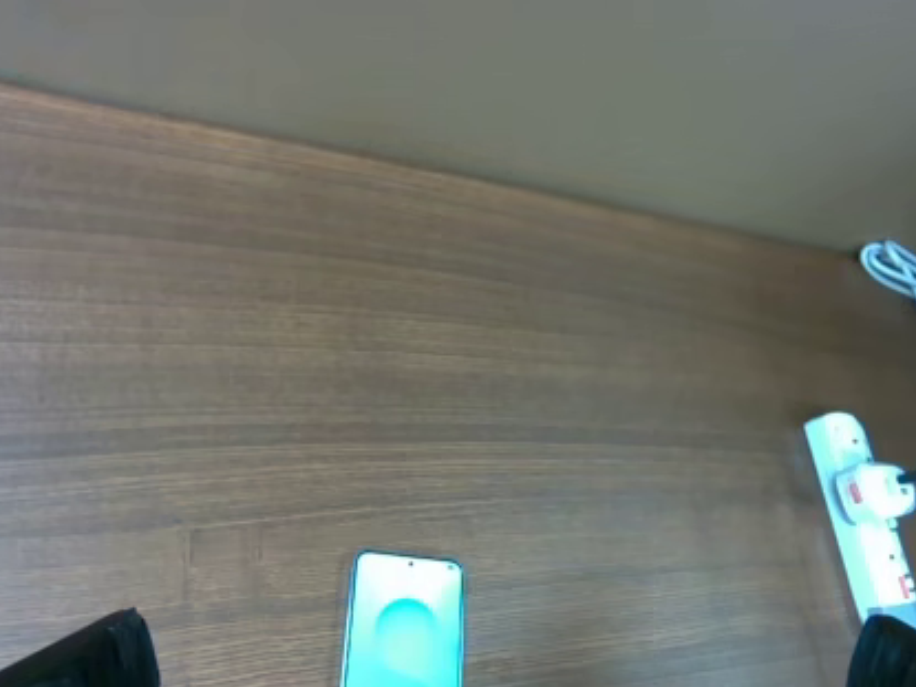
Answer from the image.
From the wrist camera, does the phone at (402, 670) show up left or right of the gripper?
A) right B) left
B
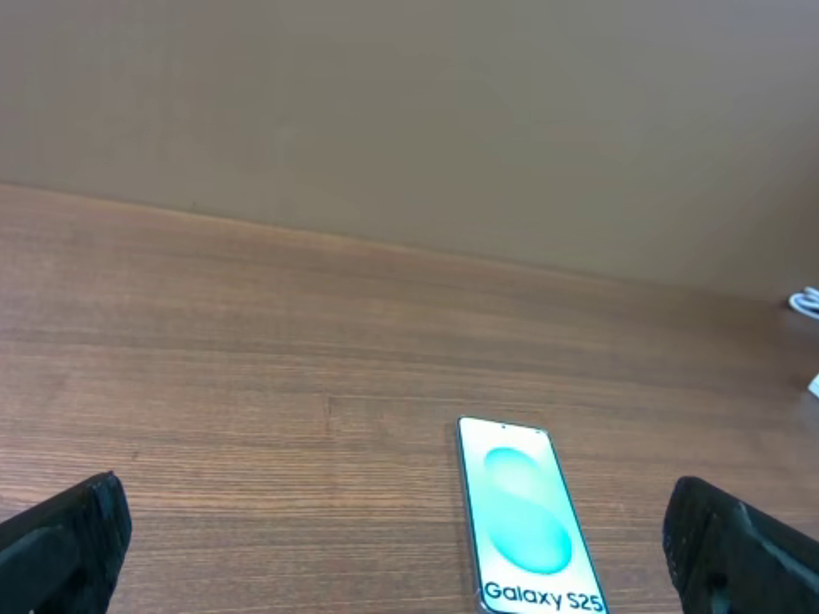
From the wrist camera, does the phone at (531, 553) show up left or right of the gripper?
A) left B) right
B
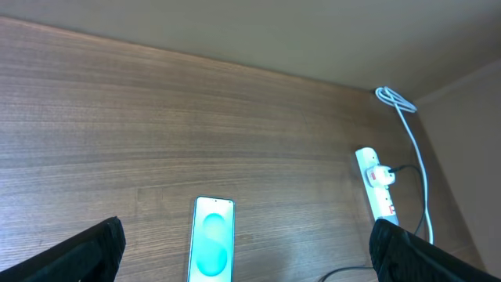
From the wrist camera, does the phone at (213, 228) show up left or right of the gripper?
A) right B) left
B
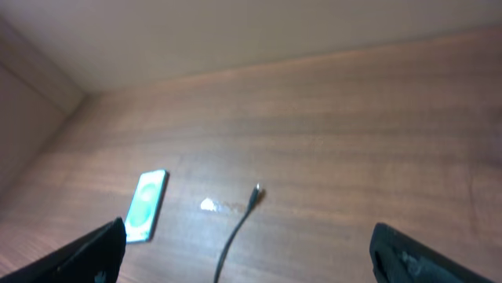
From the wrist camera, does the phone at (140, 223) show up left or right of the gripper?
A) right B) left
B
